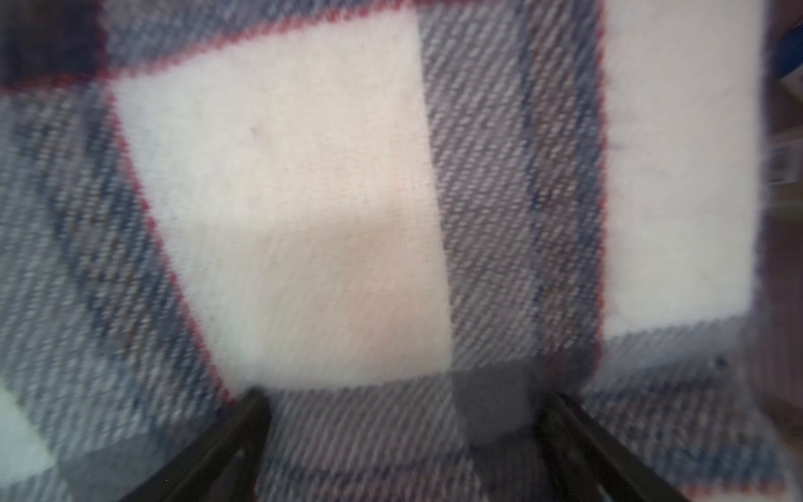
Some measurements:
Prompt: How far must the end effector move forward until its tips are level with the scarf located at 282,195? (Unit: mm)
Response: 11 millimetres

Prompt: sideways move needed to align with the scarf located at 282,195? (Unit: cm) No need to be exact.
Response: Left by 3 centimetres

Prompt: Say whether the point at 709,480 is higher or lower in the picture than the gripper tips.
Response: Lower

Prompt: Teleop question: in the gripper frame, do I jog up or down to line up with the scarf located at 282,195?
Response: Up

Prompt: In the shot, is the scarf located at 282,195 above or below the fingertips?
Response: Above

